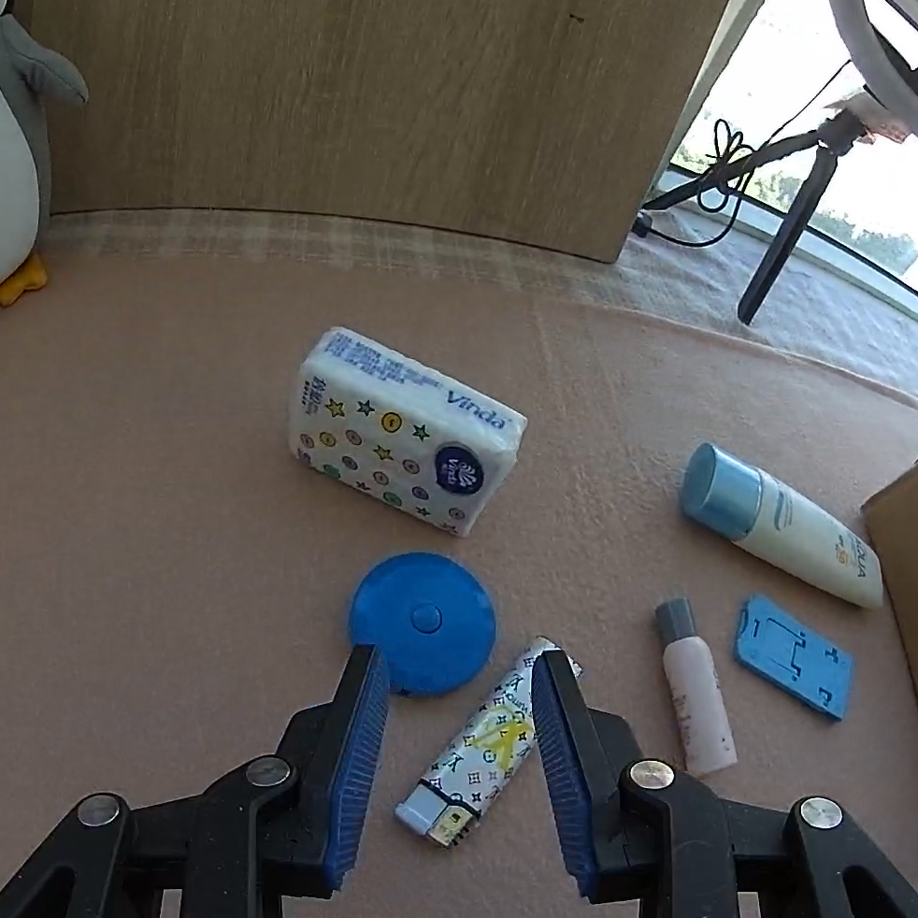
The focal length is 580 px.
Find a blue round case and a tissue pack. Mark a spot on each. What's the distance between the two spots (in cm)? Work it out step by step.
Blue round case: at (423, 623), depth: about 18.6 cm
Tissue pack: at (404, 446), depth: about 18.4 cm
Gap across the image: about 5.8 cm
Depth gap = 18.6 - 18.4 = 0.2 cm
Distance = sqrt(gap across the image^2 + depth gap^2) = sqrt(5.8^2 + 0.2^2) = 5.8 cm
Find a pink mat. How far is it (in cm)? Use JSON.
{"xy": [37, 623], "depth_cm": 15.7}
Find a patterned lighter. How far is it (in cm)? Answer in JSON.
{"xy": [486, 740], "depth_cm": 17.5}
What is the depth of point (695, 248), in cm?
40.9
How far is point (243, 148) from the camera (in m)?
0.253
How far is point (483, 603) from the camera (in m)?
0.196
